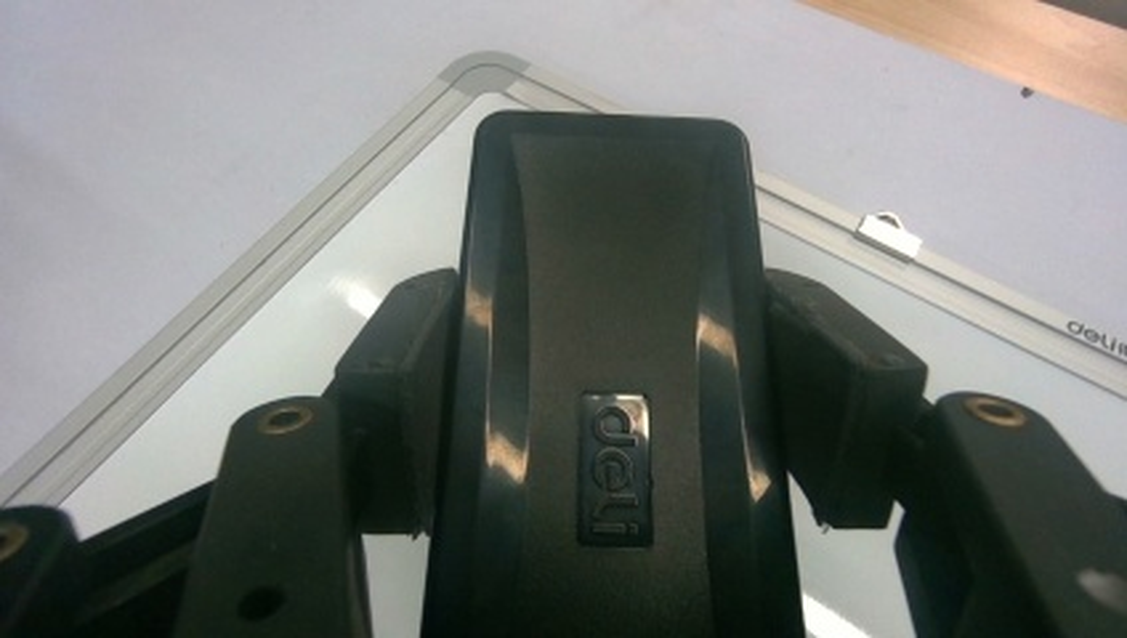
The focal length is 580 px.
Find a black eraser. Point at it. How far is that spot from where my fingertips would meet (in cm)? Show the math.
Where the fingertips would meet: pixel (608, 352), depth ≈ 11.2 cm
Black eraser: pixel (604, 386), depth ≈ 7.6 cm
Ahead = object depth − fingertip depth = 7.6 − 11.2 = -3.6 cm
Right of the fingertips ≈ -0.3 cm
Down from the fingertips ≈ 0.2 cm
Total distance = √(ahead² + right² + down²) = √((-3.6)² + (-0.3)² + 0.2²) = 3.6 cm
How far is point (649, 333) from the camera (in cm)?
7.9
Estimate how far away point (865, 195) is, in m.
0.201
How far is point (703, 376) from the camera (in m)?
0.077
